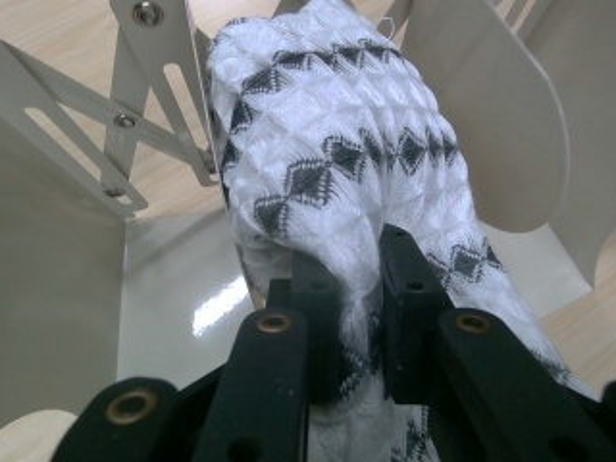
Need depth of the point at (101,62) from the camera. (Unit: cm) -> 30.8
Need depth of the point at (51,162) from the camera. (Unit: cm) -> 20.1
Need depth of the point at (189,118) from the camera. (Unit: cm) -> 29.4
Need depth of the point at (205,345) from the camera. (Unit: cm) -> 24.4
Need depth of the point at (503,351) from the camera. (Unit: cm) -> 6.1
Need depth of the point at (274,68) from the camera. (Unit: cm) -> 9.9
